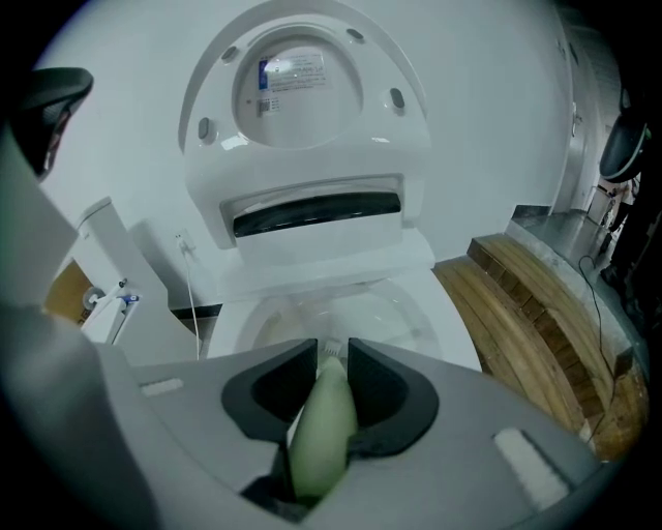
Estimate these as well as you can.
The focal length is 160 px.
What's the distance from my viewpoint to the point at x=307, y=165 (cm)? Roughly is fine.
I'd estimate 20 centimeters.
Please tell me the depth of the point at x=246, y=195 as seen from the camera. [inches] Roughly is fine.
Maybe 8 inches.
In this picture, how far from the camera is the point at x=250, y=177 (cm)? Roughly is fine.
Roughly 19 centimeters from the viewpoint.
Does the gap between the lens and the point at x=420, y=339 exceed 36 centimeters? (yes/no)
no
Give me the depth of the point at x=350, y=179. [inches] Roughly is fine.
Its depth is about 9 inches.
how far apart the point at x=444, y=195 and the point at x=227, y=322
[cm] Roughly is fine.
Looks like 73 centimeters.
